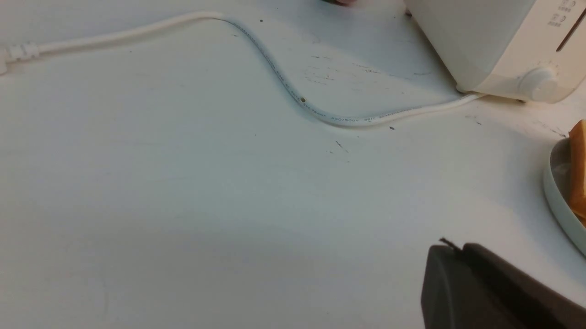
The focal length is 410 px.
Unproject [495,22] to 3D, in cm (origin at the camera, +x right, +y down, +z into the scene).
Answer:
(17.5, -12.9, 36.3)

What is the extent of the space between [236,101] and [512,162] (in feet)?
0.79

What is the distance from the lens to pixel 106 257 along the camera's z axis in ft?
0.66

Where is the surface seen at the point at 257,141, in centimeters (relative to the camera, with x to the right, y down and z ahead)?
(-2.7, -1.9, 28.9)

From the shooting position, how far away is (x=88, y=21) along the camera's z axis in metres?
0.34

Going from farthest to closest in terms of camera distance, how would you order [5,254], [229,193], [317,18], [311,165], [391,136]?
[317,18] > [391,136] > [311,165] > [229,193] > [5,254]

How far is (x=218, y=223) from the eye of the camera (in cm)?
23.3

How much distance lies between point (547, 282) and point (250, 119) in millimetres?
230

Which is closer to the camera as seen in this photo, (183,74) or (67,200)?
(67,200)

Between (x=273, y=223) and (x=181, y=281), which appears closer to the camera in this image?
(x=181, y=281)

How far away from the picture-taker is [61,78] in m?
0.28

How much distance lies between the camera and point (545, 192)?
338 millimetres

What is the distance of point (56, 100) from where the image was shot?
10.44 inches

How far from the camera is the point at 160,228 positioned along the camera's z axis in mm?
222

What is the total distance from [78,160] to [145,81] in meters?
0.09

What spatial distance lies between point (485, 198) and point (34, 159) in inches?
11.87

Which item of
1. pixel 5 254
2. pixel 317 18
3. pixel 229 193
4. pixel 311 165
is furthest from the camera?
pixel 317 18

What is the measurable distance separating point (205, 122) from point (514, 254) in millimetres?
230

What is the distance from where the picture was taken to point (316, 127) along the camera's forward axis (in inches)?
12.53

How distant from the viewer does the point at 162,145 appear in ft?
0.86

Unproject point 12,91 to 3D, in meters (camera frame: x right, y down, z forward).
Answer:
(-0.178, -0.050, 0.261)

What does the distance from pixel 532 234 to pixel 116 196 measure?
282 millimetres

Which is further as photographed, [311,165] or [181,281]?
[311,165]
